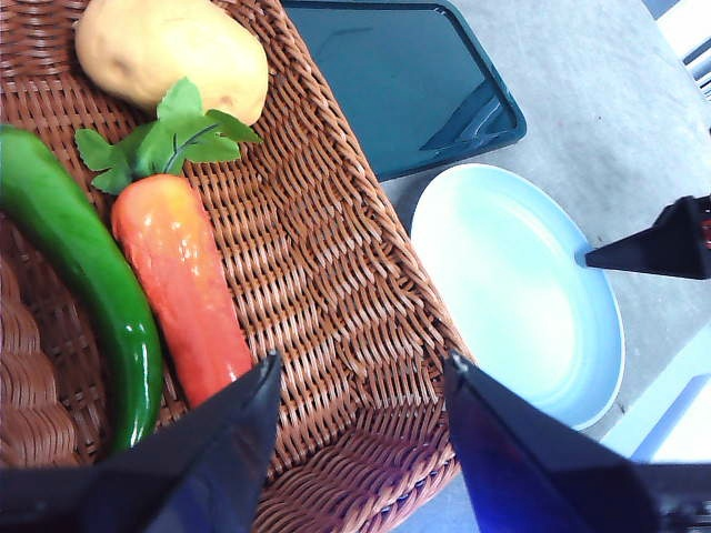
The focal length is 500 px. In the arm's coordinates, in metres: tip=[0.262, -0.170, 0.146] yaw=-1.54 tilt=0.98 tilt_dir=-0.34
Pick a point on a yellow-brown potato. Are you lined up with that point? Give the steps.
Yellow-brown potato: at (137, 44)
Where the gripper would land if it went straight down: (229, 454)
Gap right in the picture ≈ -0.079 m
Gap up in the picture ≈ 0.157 m
Picture right, in the arm's axes = (cos(yaw), sin(yaw)) = (cos(-1.54), sin(-1.54)) = (0.031, -1.000)
Picture up, in the arm's axes = (-sin(yaw), cos(yaw)) = (1.000, 0.031)
Move = gap right · picture right + gap up · picture up = -0.079 · (0.031, -1.000) + 0.157 · (1.000, 0.031) = (0.155, 0.084) m
Goal = tip + move = (0.262, -0.170) + (0.155, 0.084) = (0.417, -0.086) m
Distance to move = √(0.155² + 0.084²) = 0.176 m
Lined up (within 0.02 m)? 0.176 ≥ 0.02, so no
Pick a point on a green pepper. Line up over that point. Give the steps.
Green pepper: at (46, 202)
Where the gripper would land if it went straight down: (229, 454)
Gap right in the picture ≈ -0.096 m
Gap up in the picture ≈ 0.082 m
Picture right, in the arm's axes = (cos(yaw), sin(yaw)) = (cos(-1.54), sin(-1.54)) = (0.031, -1.000)
Picture up, in the arm's axes = (-sin(yaw), cos(yaw)) = (1.000, 0.031)
Move = gap right · picture right + gap up · picture up = -0.096 · (0.031, -1.000) + 0.082 · (1.000, 0.031) = (0.079, 0.099) m
Goal = tip + move = (0.262, -0.170) + (0.079, 0.099) = (0.341, -0.071) m
Distance to move = √(0.079² + 0.099²) = 0.127 m
Lined up already (within 0.02 m)? 0.127 ≥ 0.02, so no
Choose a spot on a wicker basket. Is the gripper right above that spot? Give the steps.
Wicker basket: at (329, 283)
Where the gripper would land if it went straight down: (229, 454)
Gap right in the picture ≈ 0.040 m
Gap up in the picture ≈ 0.090 m
Picture right, in the arm's axes = (cos(yaw), sin(yaw)) = (cos(-1.54), sin(-1.54)) = (0.031, -1.000)
Picture up, in the arm's axes = (-sin(yaw), cos(yaw)) = (1.000, 0.031)
Move = gap right · picture right + gap up · picture up = 0.040 · (0.031, -1.000) + 0.090 · (1.000, 0.031) = (0.091, -0.037) m
Goal = tip + move = (0.262, -0.170) + (0.091, -0.037) = (0.353, -0.207) m
Distance to move = √(0.091² + (-0.037)²) = 0.098 m
Lined up (within 0.02 m)? 0.098 ≥ 0.02, so no
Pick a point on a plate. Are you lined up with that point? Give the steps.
Plate: at (500, 249)
Where the gripper would land if it went straight down: (229, 454)
Gap right in the picture ≈ 0.195 m
Gap up in the picture ≈ 0.169 m
Picture right, in the arm's axes = (cos(yaw), sin(yaw)) = (cos(-1.54), sin(-1.54)) = (0.031, -1.000)
Picture up, in the arm's axes = (-sin(yaw), cos(yaw)) = (1.000, 0.031)
Move = gap right · picture right + gap up · picture up = 0.195 · (0.031, -1.000) + 0.169 · (1.000, 0.031) = (0.175, -0.190) m
Goal = tip + move = (0.262, -0.170) + (0.175, -0.190) = (0.437, -0.360) m
Distance to move = √(0.175² + (-0.190)²) = 0.258 m
Lined up (within 0.02 m)? 0.258 ≥ 0.02, so no
